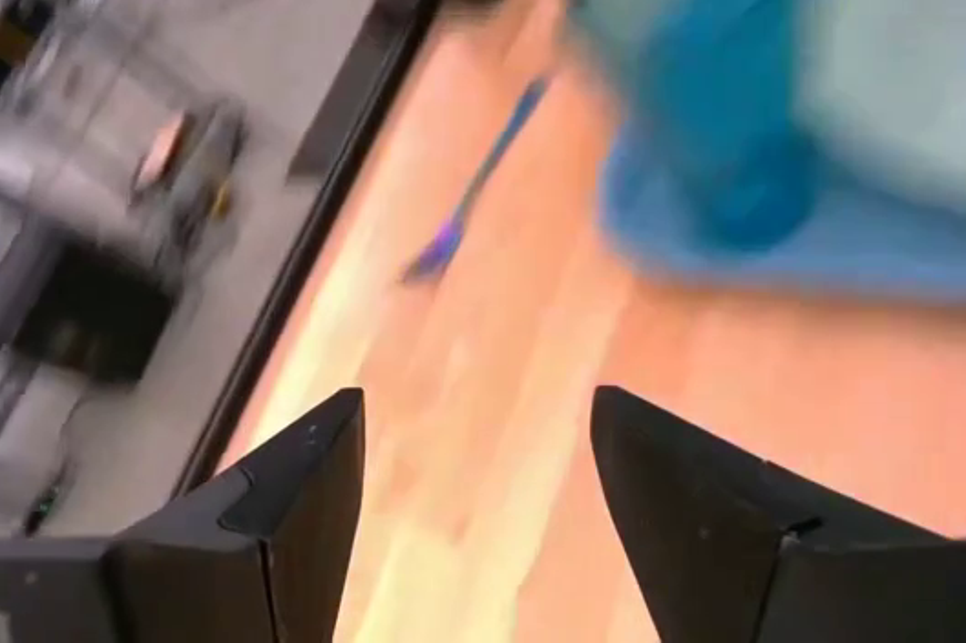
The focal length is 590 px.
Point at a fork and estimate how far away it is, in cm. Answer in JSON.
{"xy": [475, 178], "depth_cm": 47.5}
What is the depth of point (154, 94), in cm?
305.5
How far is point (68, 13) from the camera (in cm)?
260.4
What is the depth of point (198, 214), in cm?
272.7
